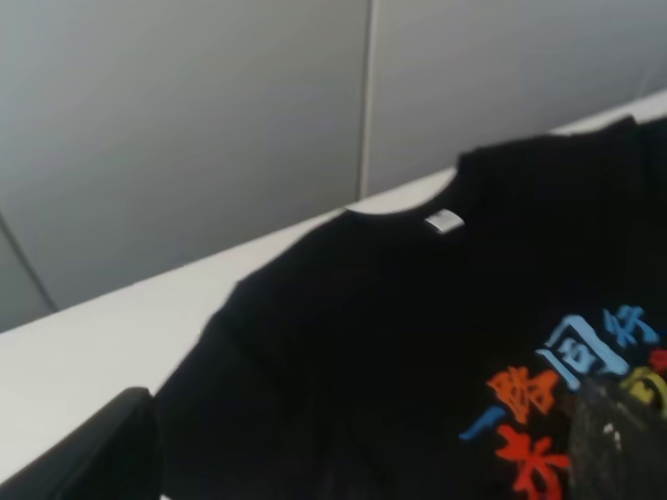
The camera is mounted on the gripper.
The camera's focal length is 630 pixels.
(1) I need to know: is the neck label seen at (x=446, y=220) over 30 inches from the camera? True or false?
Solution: False
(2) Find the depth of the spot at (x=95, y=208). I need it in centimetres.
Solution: 62.0 centimetres
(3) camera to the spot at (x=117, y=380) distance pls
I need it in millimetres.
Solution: 496 millimetres
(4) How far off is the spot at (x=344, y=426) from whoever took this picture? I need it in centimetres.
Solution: 47.0 centimetres
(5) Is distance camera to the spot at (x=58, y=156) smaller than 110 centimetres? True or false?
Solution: True
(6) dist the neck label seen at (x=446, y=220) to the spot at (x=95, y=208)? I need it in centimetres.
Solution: 33.7 centimetres
